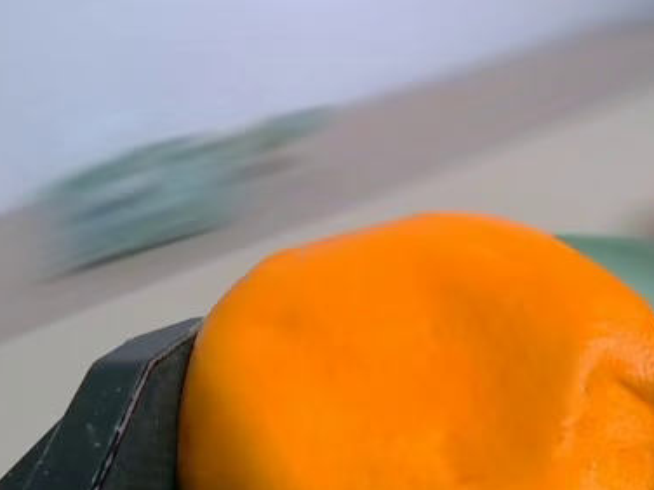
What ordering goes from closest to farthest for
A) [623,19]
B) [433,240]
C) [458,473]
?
1. [458,473]
2. [433,240]
3. [623,19]

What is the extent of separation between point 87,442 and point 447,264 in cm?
4.4

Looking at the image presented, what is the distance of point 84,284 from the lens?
1.338 ft

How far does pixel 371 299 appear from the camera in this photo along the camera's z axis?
79 millimetres

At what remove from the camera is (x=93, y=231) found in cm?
46.6

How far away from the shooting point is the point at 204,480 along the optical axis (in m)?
0.071

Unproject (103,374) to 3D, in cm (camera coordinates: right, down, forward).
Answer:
(-2.4, 1.4, 7.4)

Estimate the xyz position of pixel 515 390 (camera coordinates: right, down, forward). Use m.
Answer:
(0.020, 0.015, 0.069)

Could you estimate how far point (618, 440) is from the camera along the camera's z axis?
66mm

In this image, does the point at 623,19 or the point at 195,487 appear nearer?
the point at 195,487

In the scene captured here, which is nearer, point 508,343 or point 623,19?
point 508,343

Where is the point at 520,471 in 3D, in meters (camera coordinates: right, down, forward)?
(0.019, 0.022, 0.064)

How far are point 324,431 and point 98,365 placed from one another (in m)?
0.027

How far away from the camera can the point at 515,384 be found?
70mm

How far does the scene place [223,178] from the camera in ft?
1.587

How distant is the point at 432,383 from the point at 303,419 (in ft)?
0.047

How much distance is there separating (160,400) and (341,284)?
0.96 inches

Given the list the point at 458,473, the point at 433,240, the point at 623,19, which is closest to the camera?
the point at 458,473

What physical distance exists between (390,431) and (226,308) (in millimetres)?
26

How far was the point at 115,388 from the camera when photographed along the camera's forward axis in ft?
0.233

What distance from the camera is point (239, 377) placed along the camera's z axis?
73 mm

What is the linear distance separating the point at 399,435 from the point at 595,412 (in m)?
0.020
